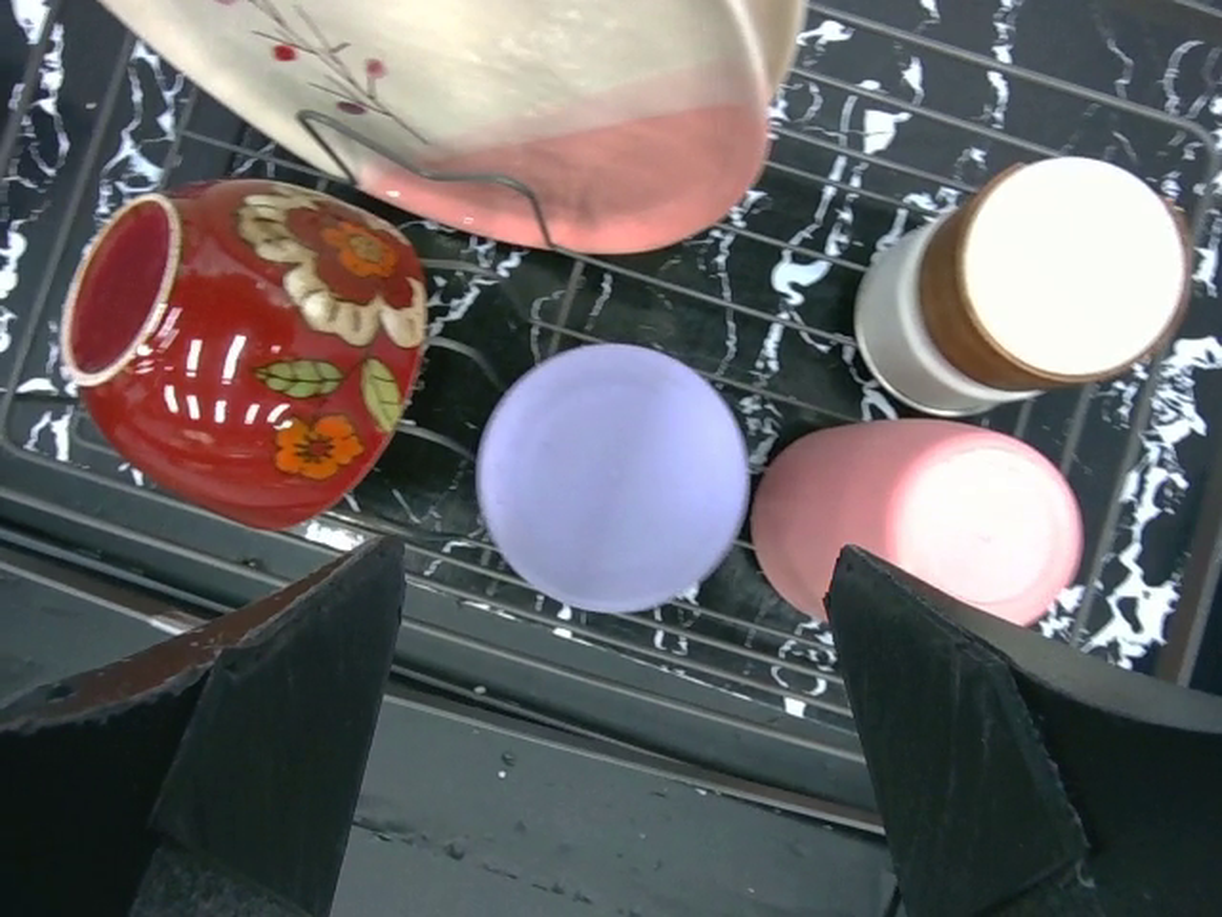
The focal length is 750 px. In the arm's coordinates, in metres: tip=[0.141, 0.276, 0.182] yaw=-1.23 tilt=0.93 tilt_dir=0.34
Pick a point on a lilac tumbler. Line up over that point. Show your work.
Lilac tumbler: pixel (613, 478)
Where the gripper would land: (612, 556)
Error right in the picture ≈ 0.001 m
Error up in the picture ≈ 0.018 m
Picture right, in the arm's axes = (cos(yaw), sin(yaw)) = (cos(-1.23), sin(-1.23)) = (0.334, -0.942)
Picture up, in the arm's axes = (-sin(yaw), cos(yaw)) = (0.942, 0.334)
Move = error right × picture right + error up × picture up = 0.001 × (0.334, -0.942) + 0.018 × (0.942, 0.334) = (0.017, 0.005) m
New position = tip + move = (0.141, 0.276) + (0.017, 0.005) = (0.158, 0.281) m
Length of the move = √(0.017² + 0.005²) = 0.018 m
Already lined up (within 0.02 m)? 0.018 < 0.02, so yes
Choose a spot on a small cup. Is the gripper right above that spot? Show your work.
Small cup: pixel (1051, 285)
Where the gripper would land: (612, 556)
Error right in the picture ≈ 0.128 m
Error up in the picture ≈ 0.074 m
Picture right, in the arm's axes = (cos(yaw), sin(yaw)) = (cos(-1.23), sin(-1.23)) = (0.334, -0.942)
Picture up, in the arm's axes = (-sin(yaw), cos(yaw)) = (0.942, 0.334)
Move = error right × picture right + error up × picture up = 0.128 × (0.334, -0.942) + 0.074 × (0.942, 0.334) = (0.112, -0.096) m
New position = tip + move = (0.141, 0.276) + (0.112, -0.096) = (0.253, 0.180) m
Length of the move = √(0.112² + (-0.096)²) = 0.148 m
Lined up (within 0.02 m)? 0.148 ≥ 0.02, so no
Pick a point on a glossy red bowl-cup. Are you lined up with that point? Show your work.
Glossy red bowl-cup: pixel (243, 329)
Where the gripper would land: (612, 556)
Error right in the picture ≈ -0.098 m
Error up in the picture ≈ 0.060 m
Picture right, in the arm's axes = (cos(yaw), sin(yaw)) = (cos(-1.23), sin(-1.23)) = (0.334, -0.942)
Picture up, in the arm's axes = (-sin(yaw), cos(yaw)) = (0.942, 0.334)
Move = error right × picture right + error up × picture up = -0.098 × (0.334, -0.942) + 0.060 × (0.942, 0.334) = (0.024, 0.112) m
New position = tip + move = (0.141, 0.276) + (0.024, 0.112) = (0.165, 0.388) m
Length of the move = √(0.024² + 0.112²) = 0.115 m
Lined up (within 0.02 m)? 0.115 ≥ 0.02, so no
